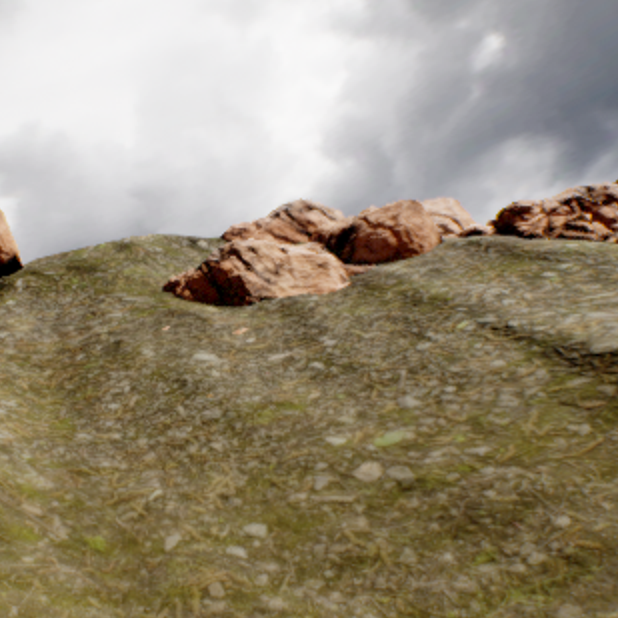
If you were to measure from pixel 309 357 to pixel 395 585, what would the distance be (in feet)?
70.5

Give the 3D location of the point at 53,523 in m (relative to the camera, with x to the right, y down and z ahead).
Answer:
(-11.01, 9.27, 25.61)

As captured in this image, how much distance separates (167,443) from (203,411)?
3.32 metres

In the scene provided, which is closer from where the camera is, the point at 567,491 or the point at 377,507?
the point at 567,491

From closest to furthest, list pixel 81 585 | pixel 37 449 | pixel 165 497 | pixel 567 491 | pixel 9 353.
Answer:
1. pixel 81 585
2. pixel 567 491
3. pixel 165 497
4. pixel 37 449
5. pixel 9 353

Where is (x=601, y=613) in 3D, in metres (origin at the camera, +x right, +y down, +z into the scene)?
(7.85, 8.50, 19.25)

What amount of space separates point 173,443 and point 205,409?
343 cm

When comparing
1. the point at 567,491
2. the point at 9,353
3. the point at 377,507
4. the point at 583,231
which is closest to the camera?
the point at 567,491

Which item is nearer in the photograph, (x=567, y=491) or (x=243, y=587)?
(x=243, y=587)

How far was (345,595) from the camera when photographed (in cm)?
2174

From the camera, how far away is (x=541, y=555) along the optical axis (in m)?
21.9

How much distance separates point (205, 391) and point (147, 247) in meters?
42.9

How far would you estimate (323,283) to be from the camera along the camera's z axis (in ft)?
184

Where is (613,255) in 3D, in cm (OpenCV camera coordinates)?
(1961, -339, 4765)

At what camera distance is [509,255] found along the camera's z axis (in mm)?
51386

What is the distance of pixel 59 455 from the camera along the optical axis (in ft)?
104

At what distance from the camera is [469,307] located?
43.2 m

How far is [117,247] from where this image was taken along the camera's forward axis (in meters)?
75.7

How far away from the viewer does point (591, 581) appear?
67.1 ft

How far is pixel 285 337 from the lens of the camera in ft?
152

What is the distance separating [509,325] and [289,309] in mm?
18378

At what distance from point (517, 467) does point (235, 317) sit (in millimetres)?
30219
